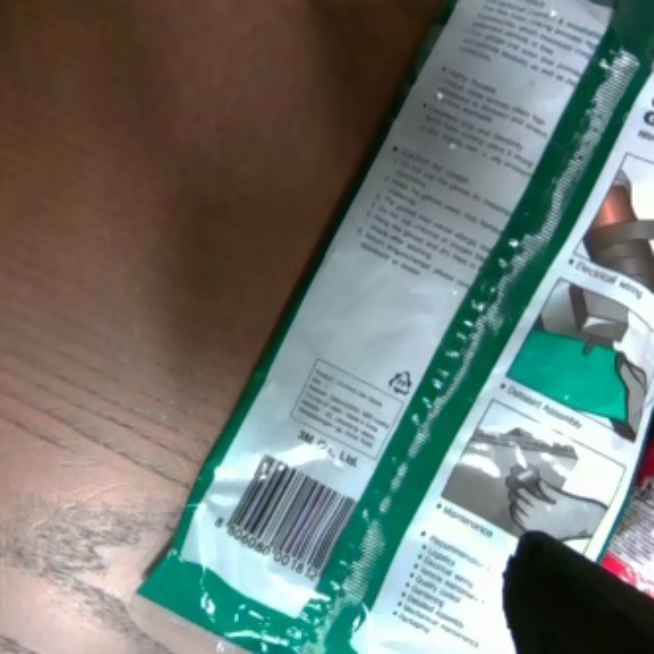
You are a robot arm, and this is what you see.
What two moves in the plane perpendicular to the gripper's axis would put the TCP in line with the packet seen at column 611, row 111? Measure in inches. It's 5.0 inches right and 1.9 inches up.
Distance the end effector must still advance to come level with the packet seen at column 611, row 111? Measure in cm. Approx. 15.8 centimeters.
